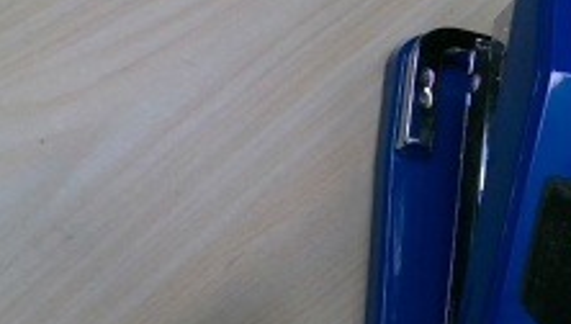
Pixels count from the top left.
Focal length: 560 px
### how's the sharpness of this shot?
soft and a bit blurry

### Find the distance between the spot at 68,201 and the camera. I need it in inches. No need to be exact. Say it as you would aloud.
Six inches.

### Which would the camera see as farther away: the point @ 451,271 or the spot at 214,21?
The spot at 214,21.

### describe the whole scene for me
A glossy blue object with shiny metal parts, which looks like a stapler, sits at the right side of the frame and is partly cut off. The rest of the view is a pale wood-grain surface with nothing else sitting on it.

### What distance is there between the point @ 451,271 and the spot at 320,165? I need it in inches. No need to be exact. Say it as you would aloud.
Two inches.

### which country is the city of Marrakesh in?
Marrakesh is in Morocco.

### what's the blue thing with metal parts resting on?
a pale wood-grain surface

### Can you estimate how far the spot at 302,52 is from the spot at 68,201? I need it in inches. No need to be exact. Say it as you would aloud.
Four inches.

